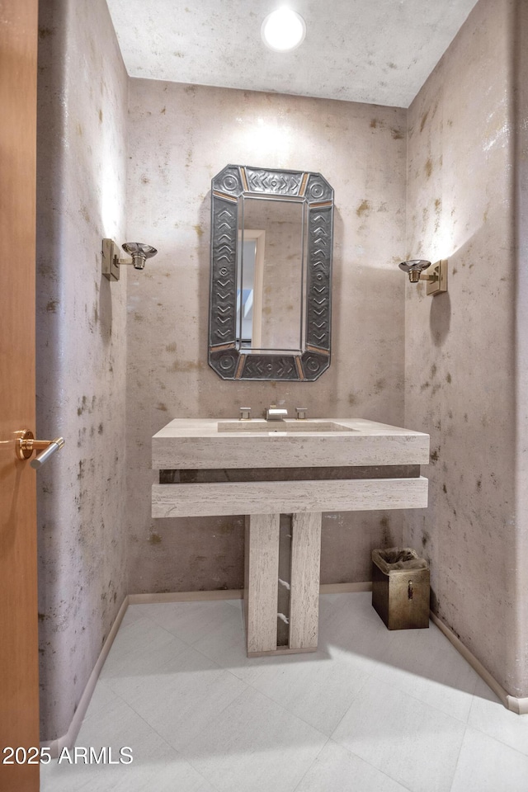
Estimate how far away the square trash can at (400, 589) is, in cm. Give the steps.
Edge pixels: (400, 548), (400, 630)
Real size ≈ 36.6 cm
Apparent size = 630 - 548 = 82 px
Focal length ≈ 380 px
Depth = focal length * real size / apparent size = 380 * 36.6 / 82 = 169.6 cm
